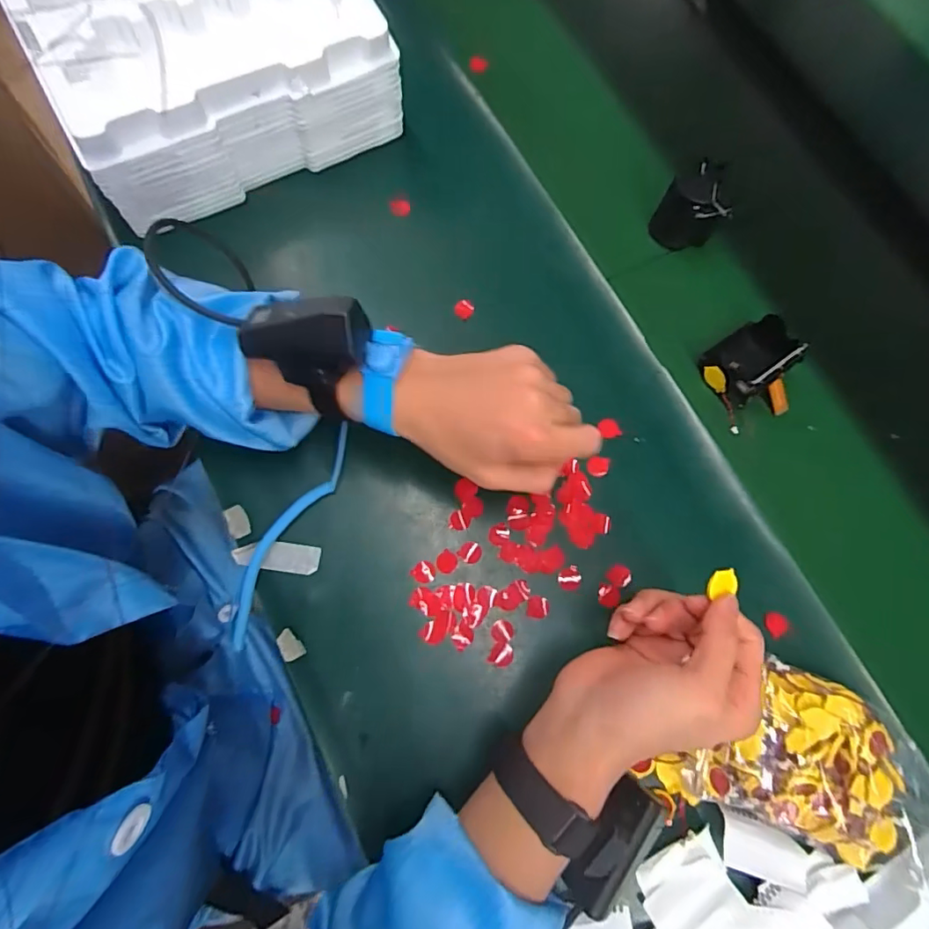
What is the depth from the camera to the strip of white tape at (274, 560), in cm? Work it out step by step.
Edges: (232, 550), (319, 563)
Actual span across the line of sight ~ 6.4 cm
Span in pixels = sqrt((319 - 232)**2 + (563 - 550)**2) = 88 px
Focal length ~ 530 px
Distance from the camera = focal length * actual span / span in pixels = 530 * 6.4 / 88 = 38.5 cm
